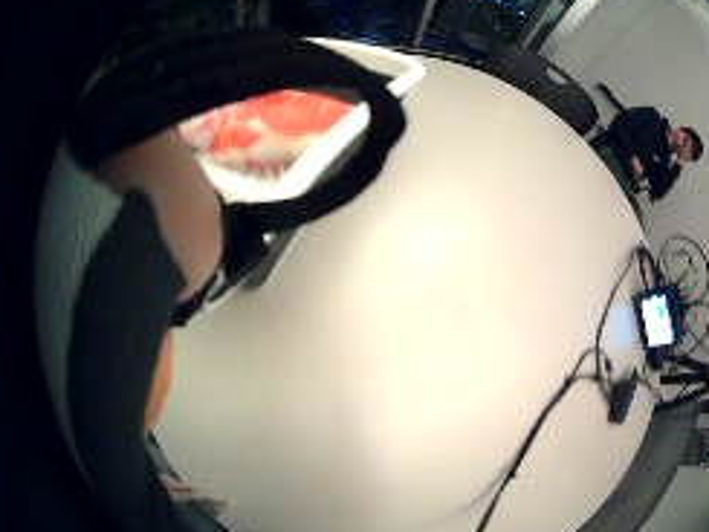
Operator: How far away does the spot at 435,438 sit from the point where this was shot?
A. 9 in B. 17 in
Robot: A. 9 in
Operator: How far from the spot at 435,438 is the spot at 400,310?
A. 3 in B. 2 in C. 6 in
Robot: C. 6 in
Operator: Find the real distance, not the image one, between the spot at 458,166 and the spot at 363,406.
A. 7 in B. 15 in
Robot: B. 15 in
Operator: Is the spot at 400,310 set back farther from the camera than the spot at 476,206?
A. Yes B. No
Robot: B. No
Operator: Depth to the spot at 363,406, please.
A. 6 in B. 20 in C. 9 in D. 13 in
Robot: C. 9 in
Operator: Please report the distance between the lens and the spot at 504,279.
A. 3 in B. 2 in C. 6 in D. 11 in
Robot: D. 11 in
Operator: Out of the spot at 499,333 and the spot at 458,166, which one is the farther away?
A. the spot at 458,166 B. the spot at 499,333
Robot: A. the spot at 458,166
